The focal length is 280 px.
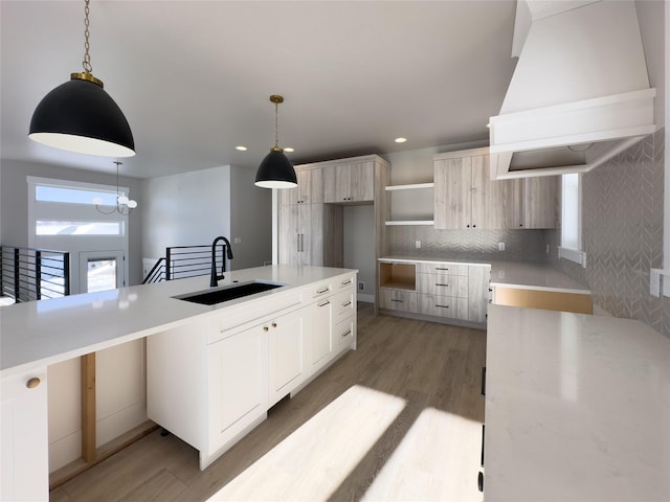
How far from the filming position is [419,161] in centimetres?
455

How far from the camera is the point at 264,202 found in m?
6.70

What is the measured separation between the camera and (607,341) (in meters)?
0.98

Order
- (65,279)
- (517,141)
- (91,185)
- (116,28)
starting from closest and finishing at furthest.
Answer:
(517,141) < (116,28) < (65,279) < (91,185)

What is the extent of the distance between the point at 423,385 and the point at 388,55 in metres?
2.70

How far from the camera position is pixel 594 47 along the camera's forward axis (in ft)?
3.66

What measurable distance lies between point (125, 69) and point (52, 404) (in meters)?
2.57

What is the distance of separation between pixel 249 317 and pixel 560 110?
182 cm

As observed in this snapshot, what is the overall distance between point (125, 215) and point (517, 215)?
8.55m

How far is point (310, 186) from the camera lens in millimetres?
4719

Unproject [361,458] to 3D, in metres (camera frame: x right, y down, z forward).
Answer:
(0.15, 1.17, 1.56)

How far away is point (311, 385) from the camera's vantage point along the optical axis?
233 centimetres

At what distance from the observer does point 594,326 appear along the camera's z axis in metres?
1.14

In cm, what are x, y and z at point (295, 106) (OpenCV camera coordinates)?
(-43, -160, 304)

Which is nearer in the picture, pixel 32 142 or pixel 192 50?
pixel 192 50

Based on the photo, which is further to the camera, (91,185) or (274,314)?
(91,185)

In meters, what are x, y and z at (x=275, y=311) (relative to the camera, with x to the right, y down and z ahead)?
(-0.41, 0.41, 1.89)

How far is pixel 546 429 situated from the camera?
514mm

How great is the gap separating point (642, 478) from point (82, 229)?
28.3 ft

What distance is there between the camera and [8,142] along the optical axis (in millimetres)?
4285

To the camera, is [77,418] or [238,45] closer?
[77,418]

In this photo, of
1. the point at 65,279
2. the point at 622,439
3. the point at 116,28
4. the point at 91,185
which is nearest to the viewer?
the point at 622,439

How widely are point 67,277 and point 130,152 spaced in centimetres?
222
